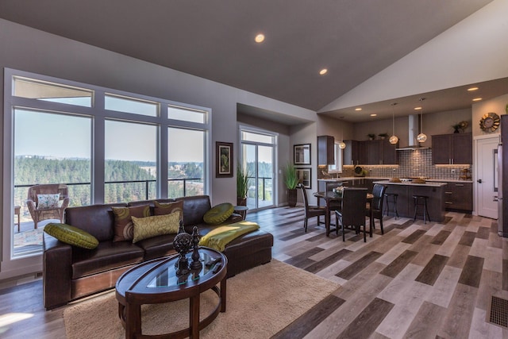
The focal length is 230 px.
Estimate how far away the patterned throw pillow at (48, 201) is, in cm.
347.9
